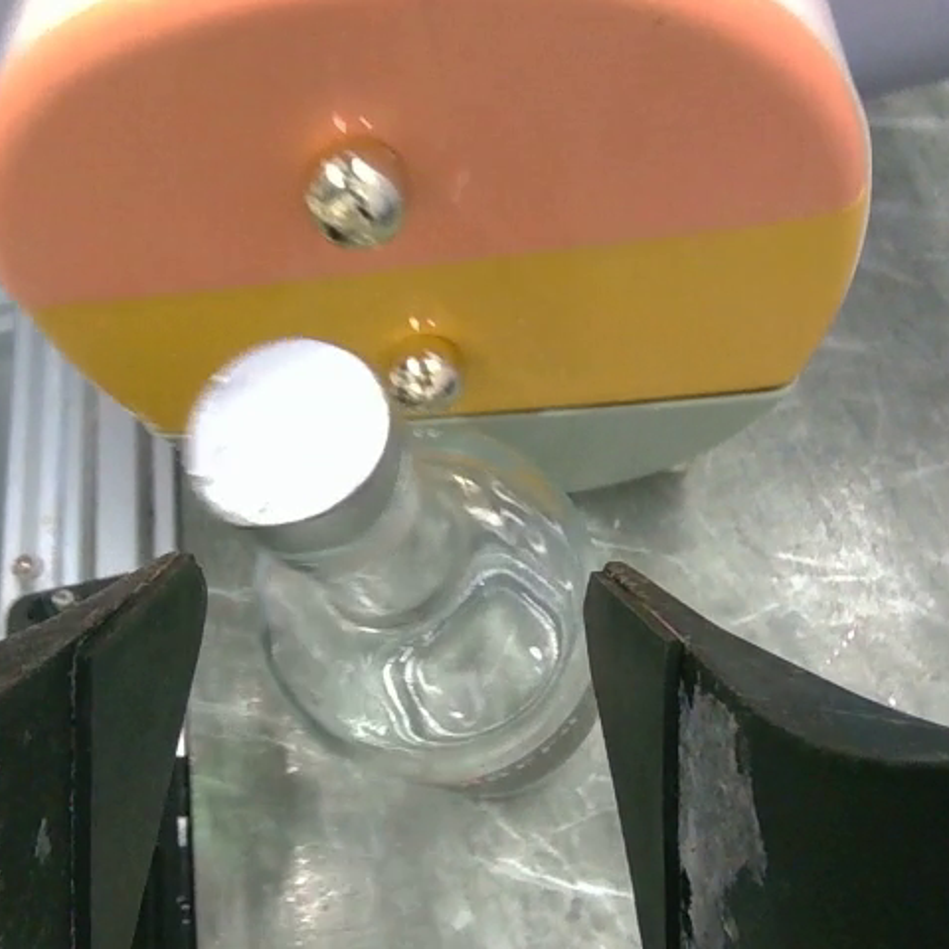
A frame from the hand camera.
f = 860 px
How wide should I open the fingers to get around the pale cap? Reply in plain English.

3.4 cm wide.

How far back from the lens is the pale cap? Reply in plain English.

Maybe 13.2 cm.

